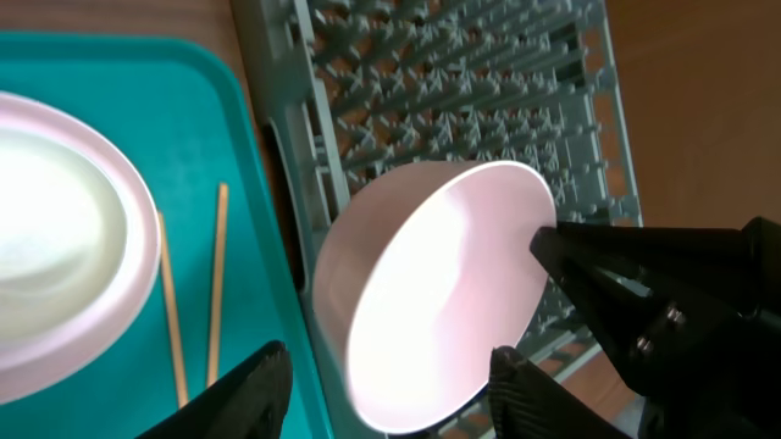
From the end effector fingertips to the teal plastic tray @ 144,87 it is 31 centimeters.
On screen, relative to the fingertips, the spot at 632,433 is lower.
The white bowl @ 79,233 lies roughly 28 centimeters from the fingertips.
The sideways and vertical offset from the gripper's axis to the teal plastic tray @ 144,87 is 19 centimeters to the left and 3 centimeters up.
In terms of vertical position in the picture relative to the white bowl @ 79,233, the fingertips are further down.
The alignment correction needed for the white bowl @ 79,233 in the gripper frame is 21 centimeters to the left and 5 centimeters down.
